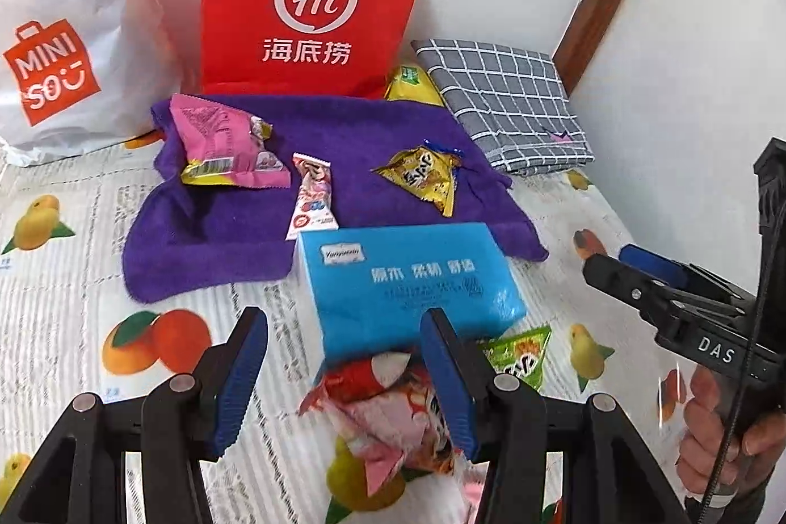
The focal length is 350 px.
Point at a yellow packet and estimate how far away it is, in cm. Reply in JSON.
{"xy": [421, 173], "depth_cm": 32.3}
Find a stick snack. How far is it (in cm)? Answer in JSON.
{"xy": [313, 196], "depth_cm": 28.7}
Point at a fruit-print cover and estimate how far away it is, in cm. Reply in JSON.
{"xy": [55, 286], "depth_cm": 20.6}
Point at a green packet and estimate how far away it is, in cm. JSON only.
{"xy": [520, 357], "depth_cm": 20.6}
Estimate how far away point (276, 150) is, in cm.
35.3
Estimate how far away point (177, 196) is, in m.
0.25
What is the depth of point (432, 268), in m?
0.22
